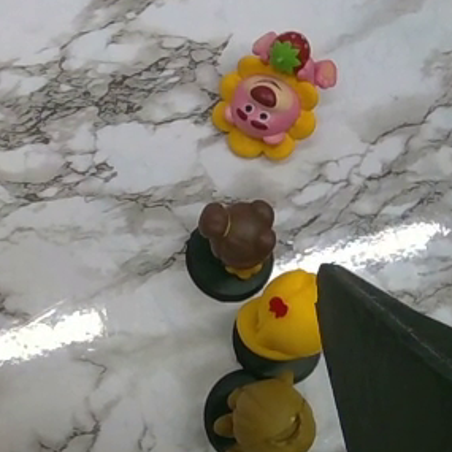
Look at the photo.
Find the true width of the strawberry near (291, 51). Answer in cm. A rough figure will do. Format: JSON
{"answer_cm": 2}
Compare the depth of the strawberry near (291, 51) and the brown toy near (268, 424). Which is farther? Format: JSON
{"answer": "strawberry"}
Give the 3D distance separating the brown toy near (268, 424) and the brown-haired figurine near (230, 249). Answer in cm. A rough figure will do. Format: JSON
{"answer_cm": 8}
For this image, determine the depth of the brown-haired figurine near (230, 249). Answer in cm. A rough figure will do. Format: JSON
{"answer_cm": 29}
